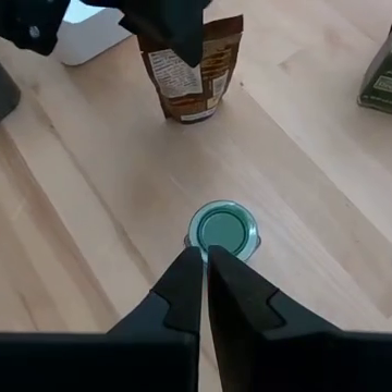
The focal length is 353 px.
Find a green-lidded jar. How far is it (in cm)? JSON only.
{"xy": [223, 231], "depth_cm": 22.7}
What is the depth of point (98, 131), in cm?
38.2
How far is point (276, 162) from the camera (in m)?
0.35
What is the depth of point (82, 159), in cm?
37.5
